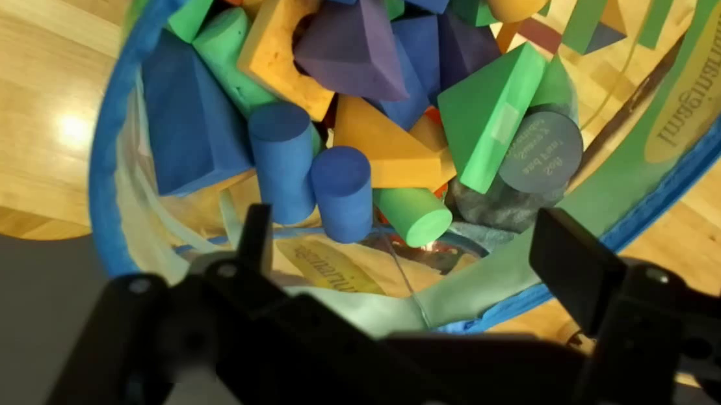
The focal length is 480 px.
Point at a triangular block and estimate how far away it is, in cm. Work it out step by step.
Position in the image: (404, 162)
Endpoints: (336, 119), (427, 187)
Size in pixels = √((427 - 336)² + (187 - 119)²) = 114 px
Real size ≈ 8.3 cm
Depth = focal length · real size / size in pixels = 480 · 8.3 / 114 = 34.9 cm
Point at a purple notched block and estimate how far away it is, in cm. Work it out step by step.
Position in the image: (468, 48)
Endpoints: (439, 51), (498, 48)
Size in pixels = √((498 - 439)² + (51 - 48)²) = 59 px
Real size ≈ 4.5 cm
Depth = focal length · real size / size in pixels = 480 · 4.5 / 59 = 36.6 cm
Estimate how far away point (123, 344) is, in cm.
8.7
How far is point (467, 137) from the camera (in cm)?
33.4
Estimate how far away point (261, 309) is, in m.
0.10
